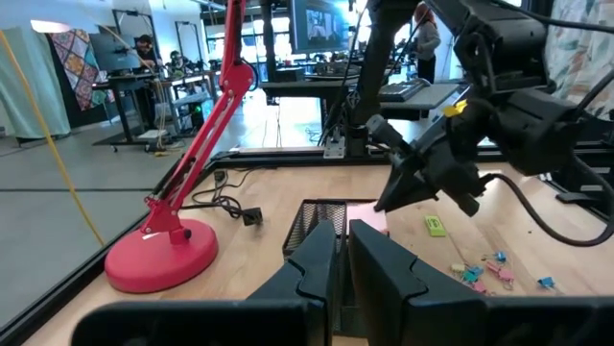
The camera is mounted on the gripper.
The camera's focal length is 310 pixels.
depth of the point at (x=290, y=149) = 86.1 cm
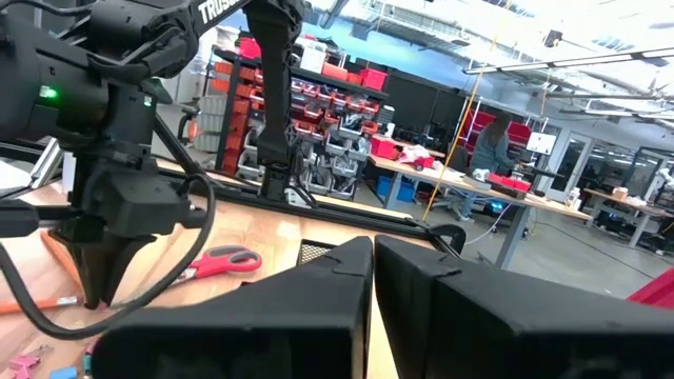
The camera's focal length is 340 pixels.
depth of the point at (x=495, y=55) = 462.4 cm
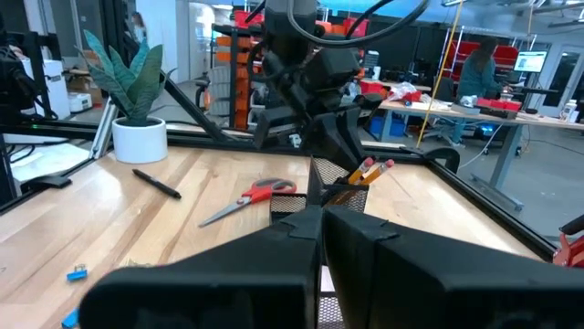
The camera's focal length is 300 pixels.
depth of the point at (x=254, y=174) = 57.3 cm
